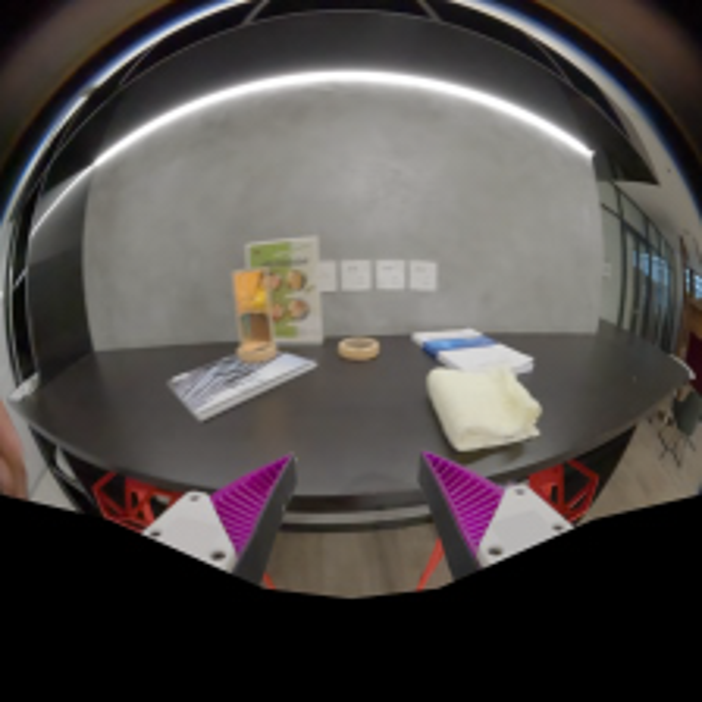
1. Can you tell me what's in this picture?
A two-fingered gripper with purple ridged pads faces a dark table against a grey wall, with a folded pale yellow cloth, books or booklets, a round tan ring and upright printed cards on it.
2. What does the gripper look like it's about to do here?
Probably pick up or tidy tabletop items
3. From where this photo was taken, how far away is the blue-white box at column 474, row 349 in centimeters?
Approximately 66.5 cm
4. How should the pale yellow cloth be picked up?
Pinch a fold gently and lift
